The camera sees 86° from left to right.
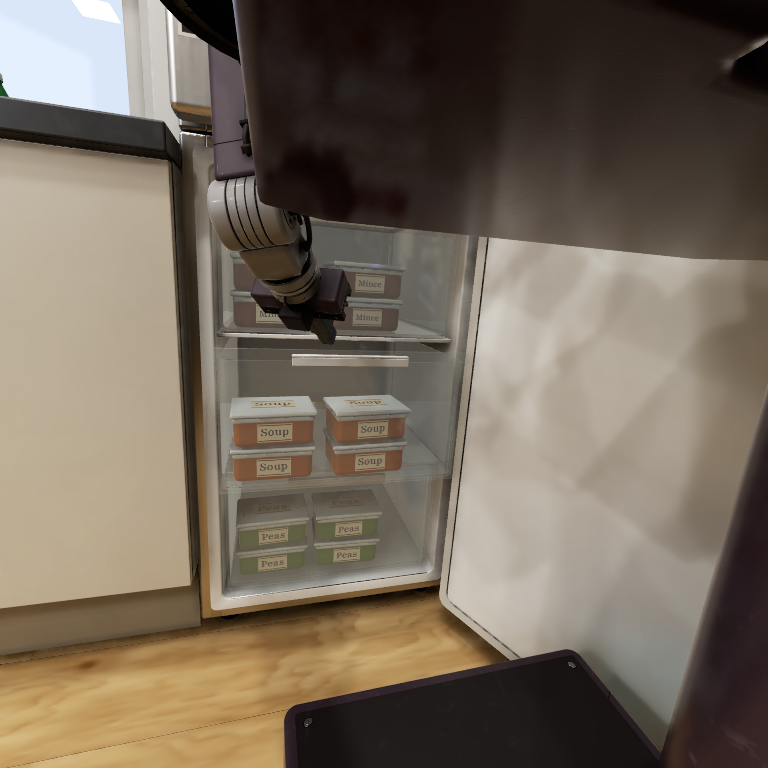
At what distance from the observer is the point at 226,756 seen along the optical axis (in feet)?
2.057

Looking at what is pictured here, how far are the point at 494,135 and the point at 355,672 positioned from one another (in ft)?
2.968

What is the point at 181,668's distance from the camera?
2.498 ft

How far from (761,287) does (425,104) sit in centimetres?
53.9

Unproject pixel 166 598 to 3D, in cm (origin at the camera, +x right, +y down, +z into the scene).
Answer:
(-43.3, 42.7, 82.1)

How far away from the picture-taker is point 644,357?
546 millimetres

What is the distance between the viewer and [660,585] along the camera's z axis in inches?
22.04

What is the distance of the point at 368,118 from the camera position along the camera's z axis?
0.108 meters

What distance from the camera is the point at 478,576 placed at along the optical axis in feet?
2.638

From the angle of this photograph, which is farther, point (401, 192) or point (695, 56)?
point (401, 192)

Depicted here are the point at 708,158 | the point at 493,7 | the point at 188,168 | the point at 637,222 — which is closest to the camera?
the point at 493,7

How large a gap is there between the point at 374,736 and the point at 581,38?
573mm

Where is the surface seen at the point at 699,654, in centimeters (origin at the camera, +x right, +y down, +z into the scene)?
(7.1, 6.1, 9.2)

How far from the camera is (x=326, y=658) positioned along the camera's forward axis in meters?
0.801

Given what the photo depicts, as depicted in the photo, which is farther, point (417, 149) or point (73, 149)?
point (73, 149)

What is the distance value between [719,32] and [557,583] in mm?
757

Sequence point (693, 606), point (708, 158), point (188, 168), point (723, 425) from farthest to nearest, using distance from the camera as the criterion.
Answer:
point (188, 168), point (693, 606), point (723, 425), point (708, 158)

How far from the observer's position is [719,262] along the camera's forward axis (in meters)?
0.477

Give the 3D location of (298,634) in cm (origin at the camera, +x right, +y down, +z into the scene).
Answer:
(-17.6, 51.6, 85.1)

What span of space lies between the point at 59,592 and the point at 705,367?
1.029 metres

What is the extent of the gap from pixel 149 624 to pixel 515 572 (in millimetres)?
723

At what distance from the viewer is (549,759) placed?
0.429 meters

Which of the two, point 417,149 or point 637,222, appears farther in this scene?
point 637,222
